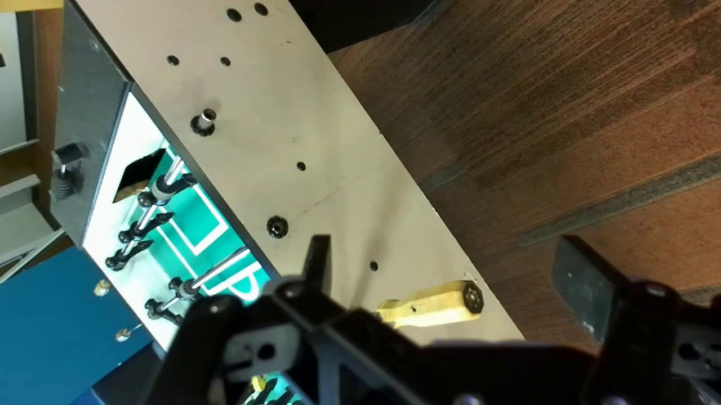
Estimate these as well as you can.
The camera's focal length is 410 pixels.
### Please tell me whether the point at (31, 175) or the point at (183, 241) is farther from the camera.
the point at (31, 175)

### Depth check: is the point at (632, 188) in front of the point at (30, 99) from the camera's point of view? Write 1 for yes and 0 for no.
1

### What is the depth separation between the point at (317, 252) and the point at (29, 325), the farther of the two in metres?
1.321 m

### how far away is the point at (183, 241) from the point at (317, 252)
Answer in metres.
0.767 m

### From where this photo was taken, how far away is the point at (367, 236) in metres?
0.574 m

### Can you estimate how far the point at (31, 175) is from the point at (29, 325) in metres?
2.109 m

